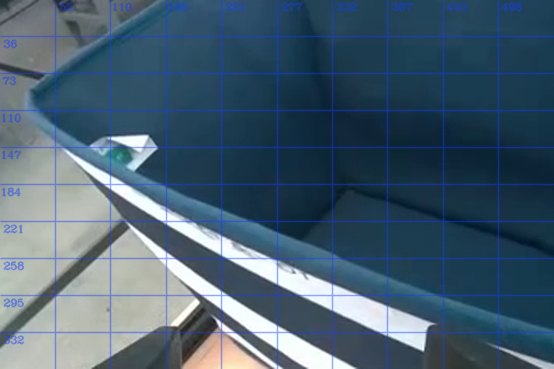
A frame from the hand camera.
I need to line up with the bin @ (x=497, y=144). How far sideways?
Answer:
0.167 m to the right
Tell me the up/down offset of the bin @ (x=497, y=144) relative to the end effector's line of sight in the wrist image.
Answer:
0.005 m up
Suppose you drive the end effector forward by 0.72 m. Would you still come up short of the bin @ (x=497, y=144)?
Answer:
no
